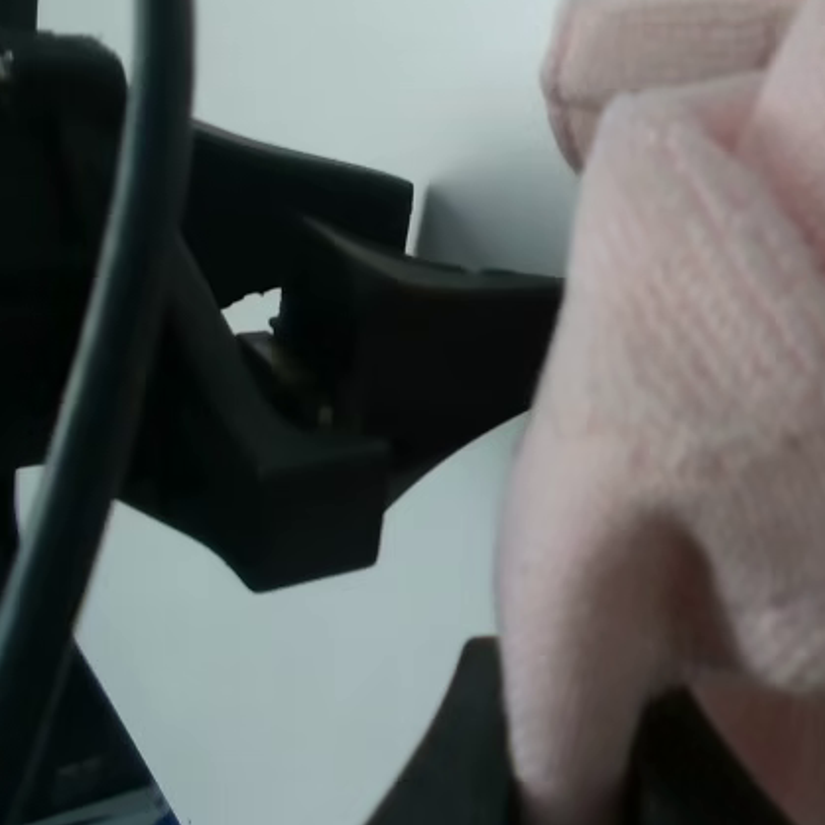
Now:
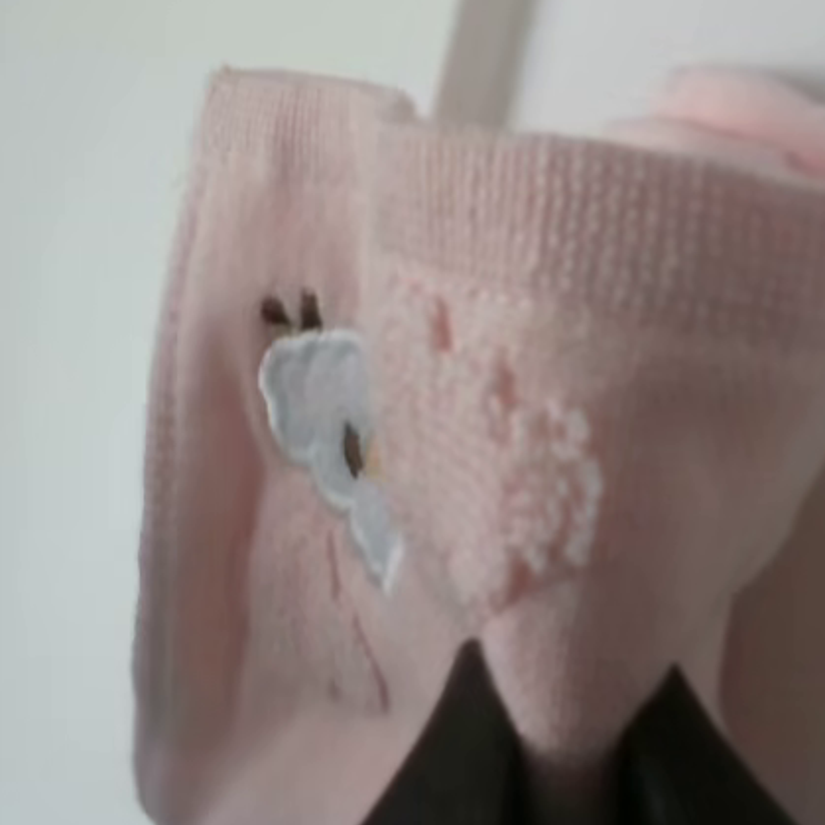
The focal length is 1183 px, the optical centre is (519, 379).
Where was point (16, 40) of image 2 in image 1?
out of view
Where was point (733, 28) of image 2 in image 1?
out of view
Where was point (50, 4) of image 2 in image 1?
out of view
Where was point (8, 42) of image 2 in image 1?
out of view
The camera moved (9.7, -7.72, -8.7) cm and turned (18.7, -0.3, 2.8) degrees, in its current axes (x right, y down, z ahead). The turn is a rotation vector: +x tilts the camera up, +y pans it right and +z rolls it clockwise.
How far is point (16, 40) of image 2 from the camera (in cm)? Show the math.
In image 1: out of view, so can't triangulate
Estimated depth ≈ 44.5 cm
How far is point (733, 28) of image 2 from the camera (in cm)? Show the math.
In image 1: out of view, so can't triangulate
Estimated depth ≈ 18.1 cm
